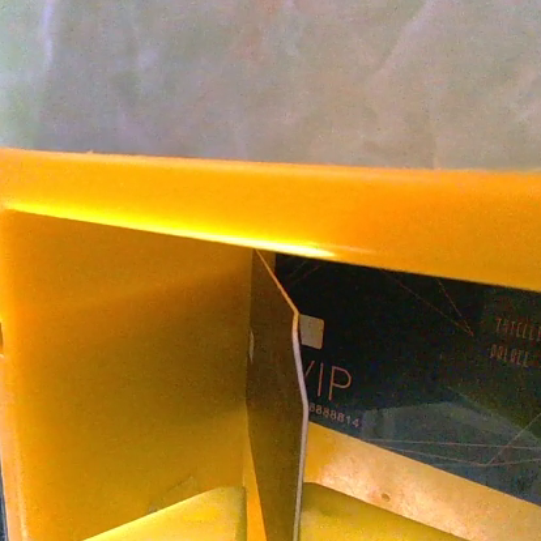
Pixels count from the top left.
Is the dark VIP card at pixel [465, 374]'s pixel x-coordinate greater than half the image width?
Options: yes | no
yes
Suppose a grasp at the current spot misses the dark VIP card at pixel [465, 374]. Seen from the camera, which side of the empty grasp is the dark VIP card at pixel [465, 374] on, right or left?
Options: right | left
right
